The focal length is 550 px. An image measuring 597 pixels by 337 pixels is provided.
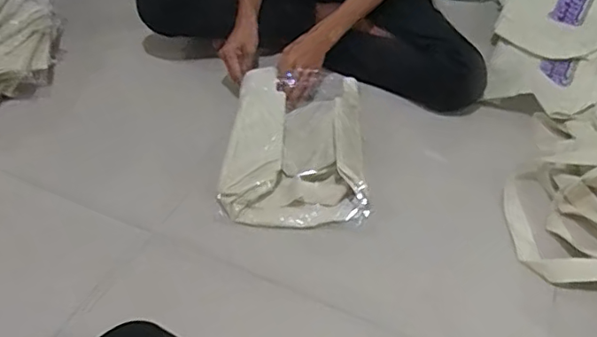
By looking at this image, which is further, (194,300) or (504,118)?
(504,118)

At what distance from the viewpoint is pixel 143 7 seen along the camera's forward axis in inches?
44.46

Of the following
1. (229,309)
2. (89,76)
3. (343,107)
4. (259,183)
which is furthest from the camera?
(89,76)

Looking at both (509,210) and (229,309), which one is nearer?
(229,309)

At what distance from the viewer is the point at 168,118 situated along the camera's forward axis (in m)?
1.138

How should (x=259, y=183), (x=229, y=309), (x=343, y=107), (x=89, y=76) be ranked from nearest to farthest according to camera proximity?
(x=229, y=309) < (x=259, y=183) < (x=343, y=107) < (x=89, y=76)

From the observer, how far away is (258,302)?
77.6 cm

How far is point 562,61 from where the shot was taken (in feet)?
3.761

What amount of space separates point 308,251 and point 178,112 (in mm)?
478

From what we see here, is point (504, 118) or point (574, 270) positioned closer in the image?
point (574, 270)

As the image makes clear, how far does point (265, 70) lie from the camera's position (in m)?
1.007

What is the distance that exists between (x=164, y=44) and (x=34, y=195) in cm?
42.5

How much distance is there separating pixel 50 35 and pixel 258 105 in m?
0.505

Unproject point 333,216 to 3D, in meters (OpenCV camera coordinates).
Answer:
(0.055, 0.075, 0.864)

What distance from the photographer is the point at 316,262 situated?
2.677ft

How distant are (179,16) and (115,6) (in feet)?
1.439

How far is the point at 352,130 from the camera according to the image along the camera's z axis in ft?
3.175

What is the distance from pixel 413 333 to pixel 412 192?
30.2cm

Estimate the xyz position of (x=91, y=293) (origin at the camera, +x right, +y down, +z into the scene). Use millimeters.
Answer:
(-303, 183, 813)

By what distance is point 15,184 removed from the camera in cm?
99.7

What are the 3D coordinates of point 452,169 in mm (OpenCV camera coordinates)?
(275, 2, 986)

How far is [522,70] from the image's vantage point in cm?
109.9

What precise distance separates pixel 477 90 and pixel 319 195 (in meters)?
0.404
